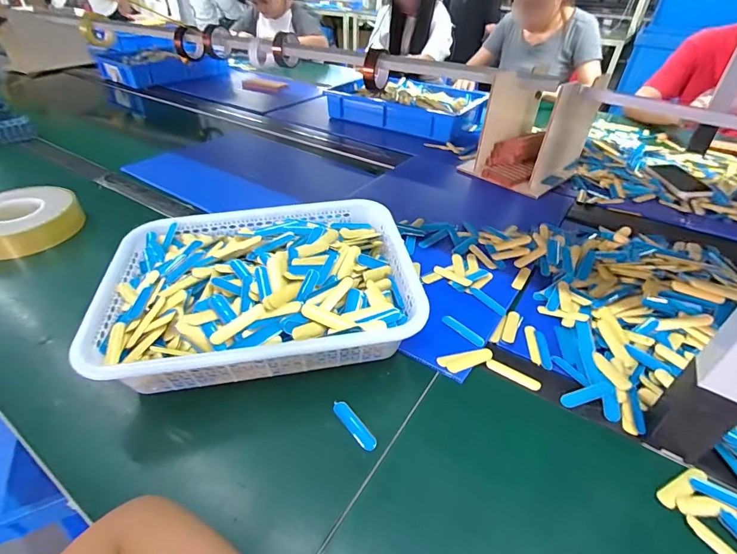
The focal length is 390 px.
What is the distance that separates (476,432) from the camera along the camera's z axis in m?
0.403

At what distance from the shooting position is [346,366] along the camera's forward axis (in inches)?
18.12

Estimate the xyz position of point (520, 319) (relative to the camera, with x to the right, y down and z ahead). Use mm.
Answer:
(207, 58, 533)

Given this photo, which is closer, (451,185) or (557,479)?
(557,479)

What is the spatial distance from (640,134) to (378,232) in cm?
110.1

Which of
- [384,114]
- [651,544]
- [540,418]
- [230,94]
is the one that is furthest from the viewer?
[230,94]

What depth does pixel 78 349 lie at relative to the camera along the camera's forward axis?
1.233 feet

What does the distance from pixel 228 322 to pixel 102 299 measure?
0.489ft

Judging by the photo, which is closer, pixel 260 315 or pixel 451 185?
pixel 260 315

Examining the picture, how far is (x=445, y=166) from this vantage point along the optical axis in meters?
0.947

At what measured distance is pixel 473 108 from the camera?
3.880 ft

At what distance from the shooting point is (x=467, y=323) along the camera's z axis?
1.699 feet

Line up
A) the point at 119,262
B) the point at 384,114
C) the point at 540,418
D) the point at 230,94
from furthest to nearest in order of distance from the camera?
the point at 230,94 > the point at 384,114 > the point at 119,262 > the point at 540,418

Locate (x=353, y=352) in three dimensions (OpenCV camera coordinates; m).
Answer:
(-0.017, 0.083, 0.432)

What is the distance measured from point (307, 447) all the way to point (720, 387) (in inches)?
14.35

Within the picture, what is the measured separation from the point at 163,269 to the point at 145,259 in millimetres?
45

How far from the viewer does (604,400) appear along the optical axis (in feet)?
1.413

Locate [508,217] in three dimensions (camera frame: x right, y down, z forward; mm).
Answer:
(277, -117, 771)

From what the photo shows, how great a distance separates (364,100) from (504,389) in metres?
0.989

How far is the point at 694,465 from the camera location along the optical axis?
1.251 feet

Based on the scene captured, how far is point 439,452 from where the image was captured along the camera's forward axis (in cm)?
38.4

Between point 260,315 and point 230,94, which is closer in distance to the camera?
point 260,315

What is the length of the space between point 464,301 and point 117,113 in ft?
6.131
